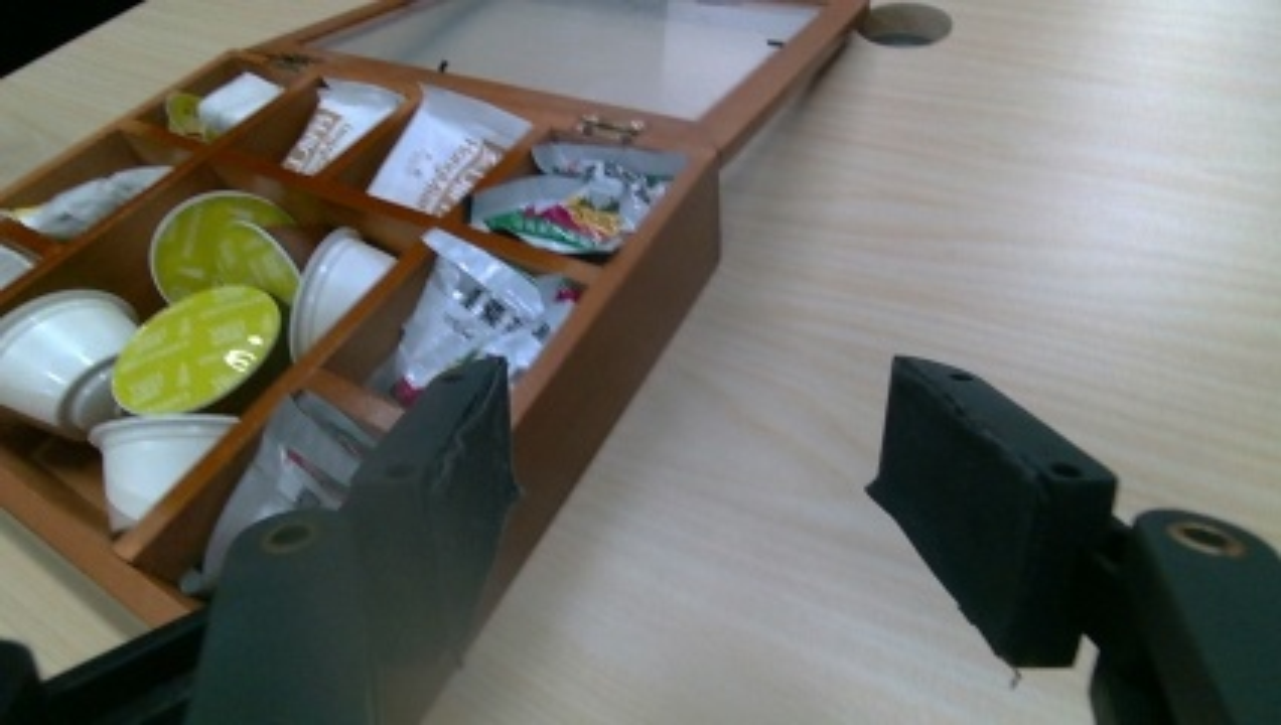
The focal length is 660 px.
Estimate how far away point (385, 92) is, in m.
0.273
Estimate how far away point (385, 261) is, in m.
0.220
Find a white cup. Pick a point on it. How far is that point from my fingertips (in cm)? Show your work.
Where the fingertips would meet: pixel (691, 400), depth ~ 11.2 cm
White cup: pixel (67, 330), depth ~ 21.6 cm
Ahead = object depth - fingertip depth = 21.6 - 11.2 = 10.4 cm
Right of the fingertips ~ -19.8 cm
Down from the fingertips ~ -1.7 cm
Straight-line distance = sqrt(ahead**2 + right**2 + down**2) = sqrt(10.4**2 + (-19.8)**2 + (-1.7)**2) = 22.4 cm
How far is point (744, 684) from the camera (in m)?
0.168
